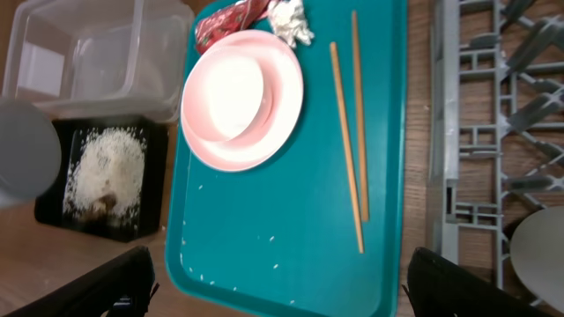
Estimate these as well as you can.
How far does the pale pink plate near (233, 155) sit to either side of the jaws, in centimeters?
Left 6.1 cm

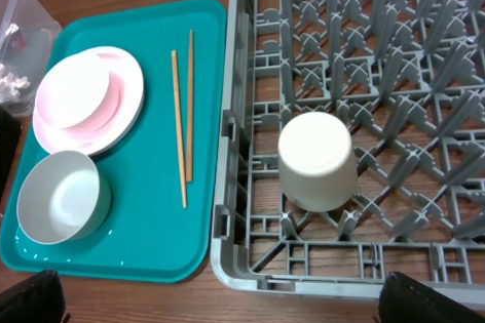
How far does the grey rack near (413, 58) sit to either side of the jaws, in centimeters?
Right 21.8 cm

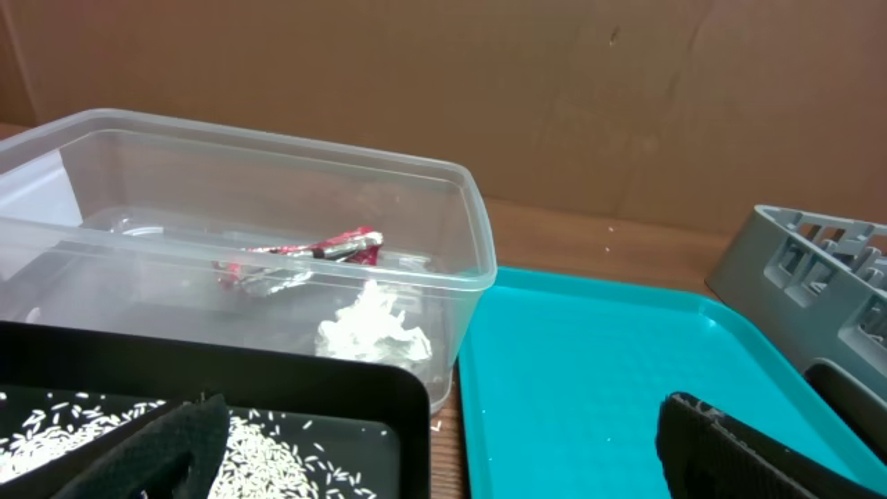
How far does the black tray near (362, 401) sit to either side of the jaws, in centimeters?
Left 5.0 cm

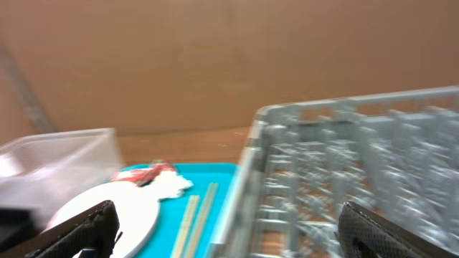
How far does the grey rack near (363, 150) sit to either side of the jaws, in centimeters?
Right 23.0 cm

